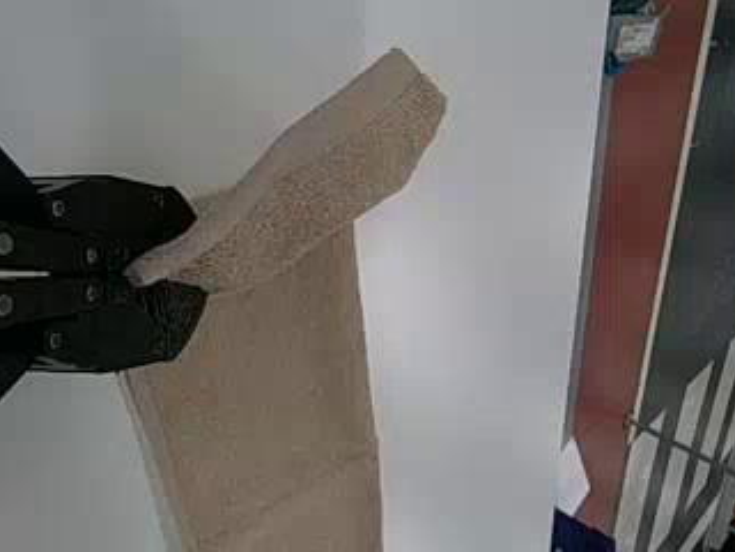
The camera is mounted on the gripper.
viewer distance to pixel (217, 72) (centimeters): 27.7
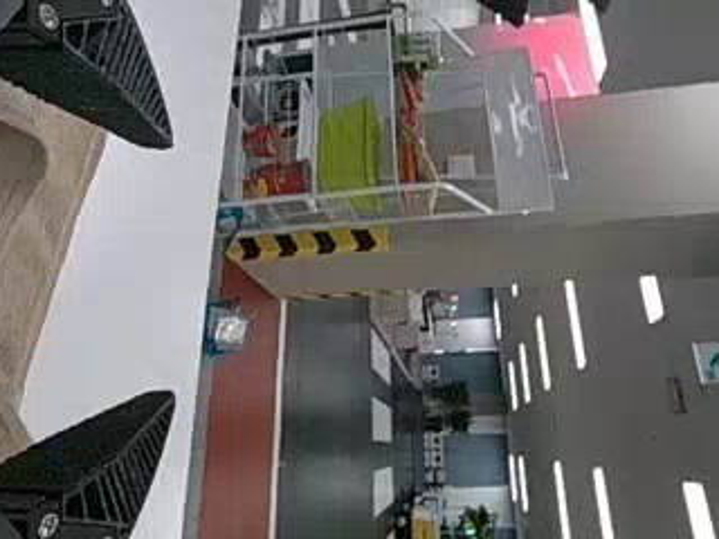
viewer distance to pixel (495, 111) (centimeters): 185.4
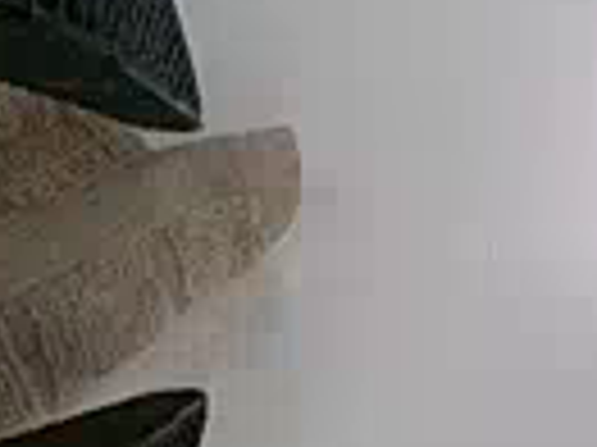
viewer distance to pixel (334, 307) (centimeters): 26.5
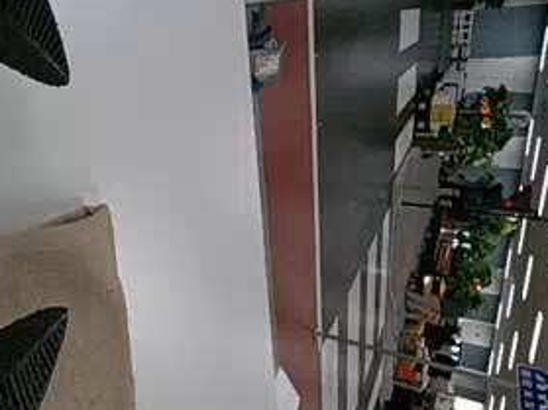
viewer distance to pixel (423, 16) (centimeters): 792.8
